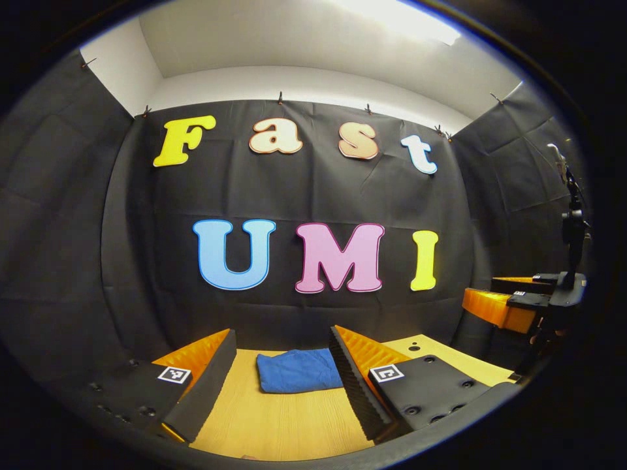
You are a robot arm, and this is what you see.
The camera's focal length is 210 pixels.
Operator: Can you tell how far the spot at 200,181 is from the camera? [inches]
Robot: 30
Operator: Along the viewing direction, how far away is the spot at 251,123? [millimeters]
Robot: 821
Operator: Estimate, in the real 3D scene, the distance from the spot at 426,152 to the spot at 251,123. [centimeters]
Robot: 93
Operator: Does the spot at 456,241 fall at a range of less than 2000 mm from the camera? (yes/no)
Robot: yes
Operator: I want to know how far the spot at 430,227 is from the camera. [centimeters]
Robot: 91
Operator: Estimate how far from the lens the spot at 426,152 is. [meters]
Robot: 0.95
